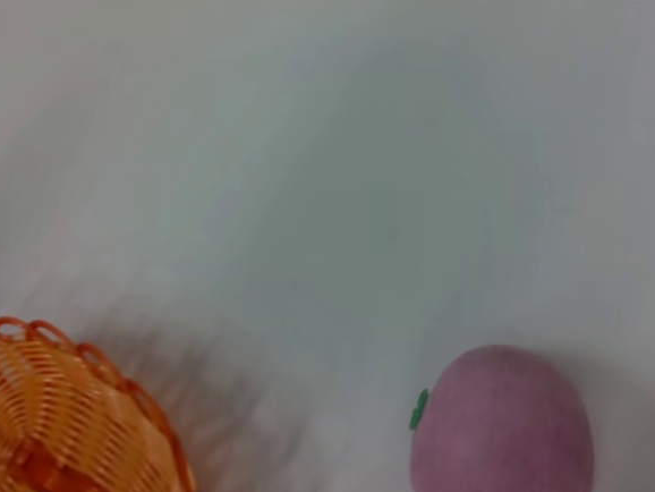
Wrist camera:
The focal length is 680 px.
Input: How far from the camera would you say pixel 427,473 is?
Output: 9.2 inches
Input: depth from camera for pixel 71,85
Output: 17.0 inches
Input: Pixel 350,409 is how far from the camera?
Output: 11.3 inches
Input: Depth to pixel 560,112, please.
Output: 12.0 inches
